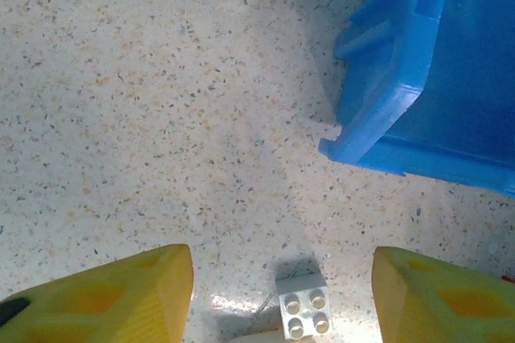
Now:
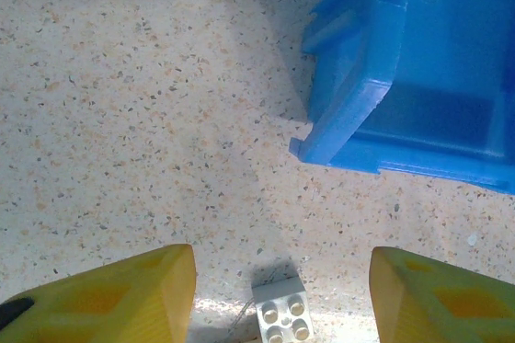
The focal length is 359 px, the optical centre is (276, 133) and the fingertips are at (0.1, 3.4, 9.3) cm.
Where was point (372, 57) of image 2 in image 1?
[405, 64]
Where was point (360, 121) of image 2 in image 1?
[390, 125]
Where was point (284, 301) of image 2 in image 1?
[306, 293]
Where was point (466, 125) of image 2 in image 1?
[492, 134]
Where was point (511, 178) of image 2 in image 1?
out of view
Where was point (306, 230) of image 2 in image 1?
[330, 228]
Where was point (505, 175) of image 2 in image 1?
out of view
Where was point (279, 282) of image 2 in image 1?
[301, 277]
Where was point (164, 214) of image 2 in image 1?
[197, 205]
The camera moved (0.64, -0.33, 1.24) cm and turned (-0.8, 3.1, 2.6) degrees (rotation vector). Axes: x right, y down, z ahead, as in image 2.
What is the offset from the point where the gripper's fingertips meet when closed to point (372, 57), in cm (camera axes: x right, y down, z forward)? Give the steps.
In image 1: (405, 64)
Lens distortion: small
Corrected for the turn = (405, 64) rotated by (0.8, -3.1, -2.6) degrees = (381, 55)
Shift in x = 381 - 372 = 9 px, too small to triangulate
Depth ≈ 11.0 cm
Right of the camera = (x - centre x) · depth / focal length = (372 - 276) · 11.0 / 359 = 2.9 cm
Down from the camera = (y - centre y) · depth / focal length = (57 - 133) · 11.0 / 359 = -2.3 cm
From the fingertips = (right, down, depth) - fingertips = (2.9, -2.3, 11.0) - (0.1, 3.4, 9.3) = (2.8, -5.7, 1.7) cm
Between the fingers? no
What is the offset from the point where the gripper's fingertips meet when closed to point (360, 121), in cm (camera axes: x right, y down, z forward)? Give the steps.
In image 1: (390, 125)
Lens distortion: small
Corrected for the turn = (390, 125) rotated by (0.8, -3.1, -2.6) degrees = (368, 115)
Shift in x = 368 - 360 = 8 px, too small to triangulate
Depth ≈ 13.1 cm
Right of the camera = (x - centre x) · depth / focal length = (360 - 276) · 13.1 / 359 = 3.1 cm
Down from the camera = (y - centre y) · depth / focal length = (121 - 133) · 13.1 / 359 = -0.4 cm
From the fingertips = (right, down, depth) - fingertips = (3.1, -0.4, 13.1) - (0.1, 3.4, 9.3) = (3.0, -3.8, 3.8) cm
Between the fingers? no
